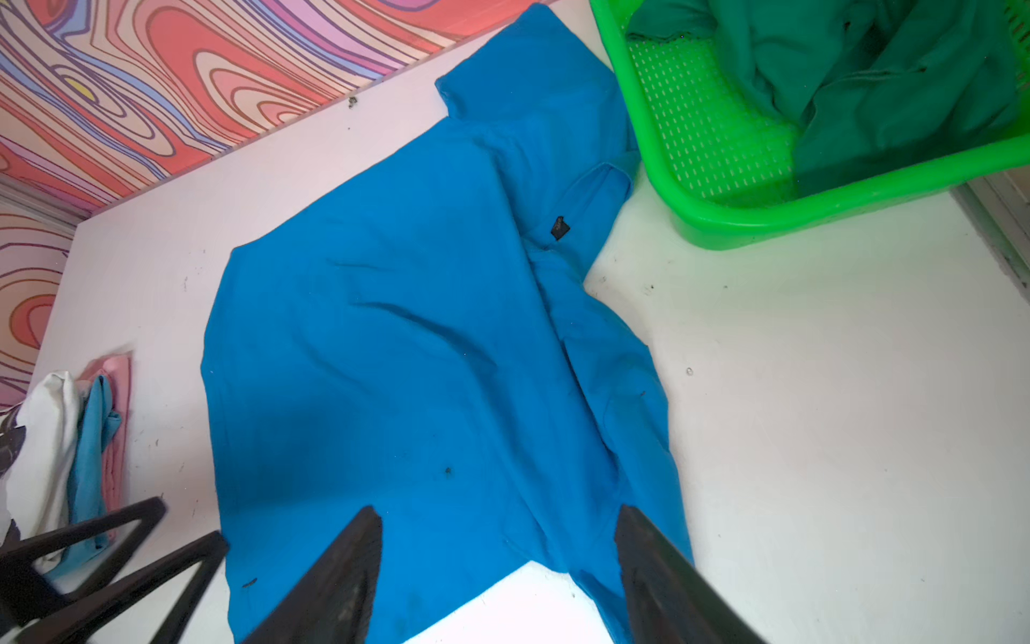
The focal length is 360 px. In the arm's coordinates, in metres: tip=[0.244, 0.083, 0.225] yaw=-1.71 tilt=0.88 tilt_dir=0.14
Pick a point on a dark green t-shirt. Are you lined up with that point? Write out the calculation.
Dark green t-shirt: at (864, 83)
Going straight down, the gripper lands at: (573, 488)
Offset right in the picture ≈ 0.238 m
Offset up in the picture ≈ 0.260 m
Picture right, in the arm's axes = (cos(yaw), sin(yaw)) = (cos(-1.71), sin(-1.71)) = (-0.139, -0.990)
Picture up, in the arm's axes = (-sin(yaw), cos(yaw)) = (0.990, -0.139)
Move = offset right * picture right + offset up * picture up = 0.238 * (-0.139, -0.990) + 0.260 * (0.990, -0.139) = (0.224, -0.272) m
Target = tip + move = (0.244, 0.083) + (0.224, -0.272) = (0.468, -0.189) m
Length of the move = sqrt(0.224^2 + (-0.272)^2) = 0.352 m
Lined up (within 0.02 m)? 0.352 >= 0.02, so no
